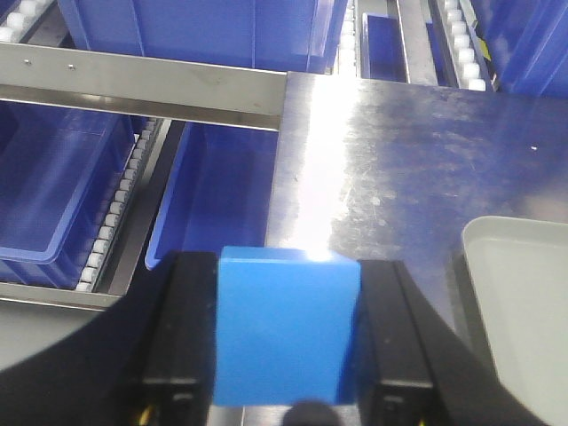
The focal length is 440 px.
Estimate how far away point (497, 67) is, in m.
0.57
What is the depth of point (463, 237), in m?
0.33
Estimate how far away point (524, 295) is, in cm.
31.6
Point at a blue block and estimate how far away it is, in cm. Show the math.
Location: (287, 306)
Endpoints: (284, 403), (290, 249)
Apparent span = √((290 - 284)² + (403 - 249)²) = 154 px
Actual span ≈ 3.7 cm
Depth = focal length · actual span / apparent span = 440 · 3.7 / 154 = 10.6 cm
